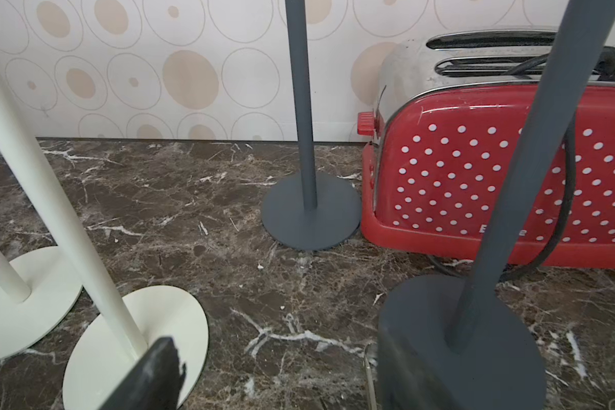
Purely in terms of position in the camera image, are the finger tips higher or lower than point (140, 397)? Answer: higher
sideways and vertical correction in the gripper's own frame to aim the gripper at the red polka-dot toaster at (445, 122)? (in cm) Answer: 14.7 to the right / 2.4 down
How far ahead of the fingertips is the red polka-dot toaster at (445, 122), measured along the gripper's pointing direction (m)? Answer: 0.224
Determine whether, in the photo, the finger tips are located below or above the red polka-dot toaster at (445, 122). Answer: below
